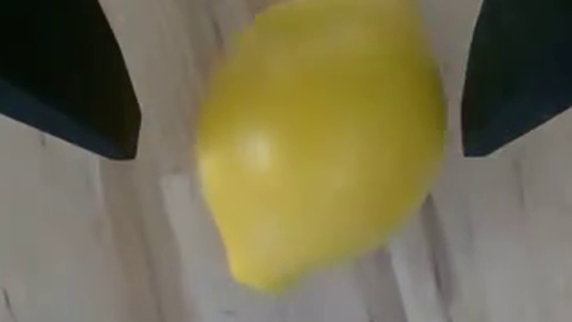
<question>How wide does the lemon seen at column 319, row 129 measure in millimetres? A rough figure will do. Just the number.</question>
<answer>46</answer>
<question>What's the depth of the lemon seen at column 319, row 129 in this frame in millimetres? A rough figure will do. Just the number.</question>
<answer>95</answer>
